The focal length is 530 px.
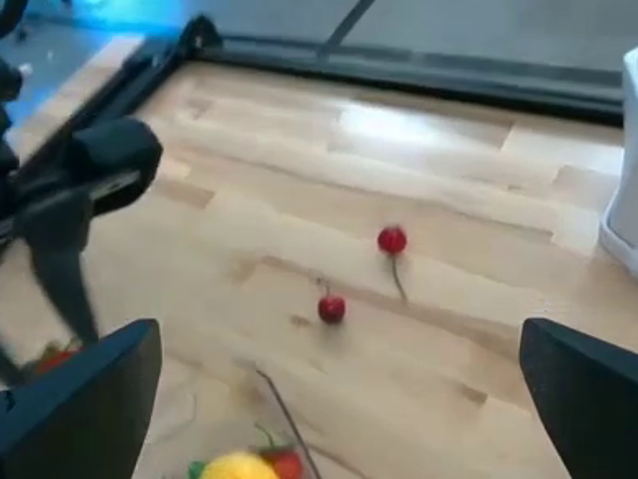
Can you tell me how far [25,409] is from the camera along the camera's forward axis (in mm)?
66

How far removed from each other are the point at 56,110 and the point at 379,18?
1849 millimetres

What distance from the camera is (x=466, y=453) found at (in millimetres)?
345

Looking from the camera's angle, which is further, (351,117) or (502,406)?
(351,117)

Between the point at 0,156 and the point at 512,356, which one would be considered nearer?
the point at 0,156

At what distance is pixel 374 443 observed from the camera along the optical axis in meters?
0.362

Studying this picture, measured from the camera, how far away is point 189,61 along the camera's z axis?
73.3 cm

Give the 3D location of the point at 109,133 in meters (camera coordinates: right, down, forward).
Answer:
(-0.101, -0.051, 0.254)

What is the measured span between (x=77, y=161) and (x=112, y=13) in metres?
3.242

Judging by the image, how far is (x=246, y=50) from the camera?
0.691 meters

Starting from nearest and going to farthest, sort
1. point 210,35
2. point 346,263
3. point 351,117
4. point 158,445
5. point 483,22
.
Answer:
point 158,445 < point 346,263 < point 351,117 < point 210,35 < point 483,22

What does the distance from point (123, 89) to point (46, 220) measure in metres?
0.532

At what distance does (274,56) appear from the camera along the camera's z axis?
66.4 cm

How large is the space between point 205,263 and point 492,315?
25.9 cm

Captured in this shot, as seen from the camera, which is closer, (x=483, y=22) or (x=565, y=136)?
(x=565, y=136)

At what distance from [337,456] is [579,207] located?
0.275 m

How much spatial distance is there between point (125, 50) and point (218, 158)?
1.011 ft

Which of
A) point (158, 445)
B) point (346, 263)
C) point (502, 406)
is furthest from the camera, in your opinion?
point (346, 263)

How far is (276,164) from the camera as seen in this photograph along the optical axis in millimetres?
560

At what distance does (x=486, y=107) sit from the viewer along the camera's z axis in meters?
0.532

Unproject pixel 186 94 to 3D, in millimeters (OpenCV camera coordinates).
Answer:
(-172, -187, 688)

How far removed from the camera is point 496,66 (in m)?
1.940

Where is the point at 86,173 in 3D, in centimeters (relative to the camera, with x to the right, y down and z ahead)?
(-11.0, -3.1, 25.0)
